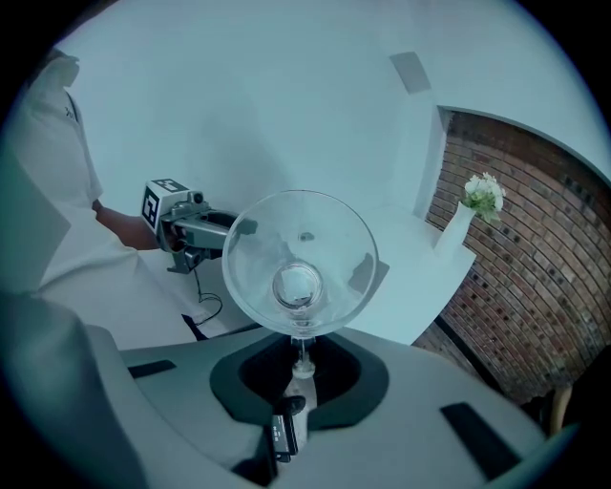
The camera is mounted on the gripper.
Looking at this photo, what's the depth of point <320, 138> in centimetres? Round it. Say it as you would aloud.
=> forty-eight centimetres
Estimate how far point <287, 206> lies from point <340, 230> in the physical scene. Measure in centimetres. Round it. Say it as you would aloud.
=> four centimetres
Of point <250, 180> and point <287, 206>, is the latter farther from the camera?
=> no
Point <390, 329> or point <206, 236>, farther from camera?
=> point <390, 329>
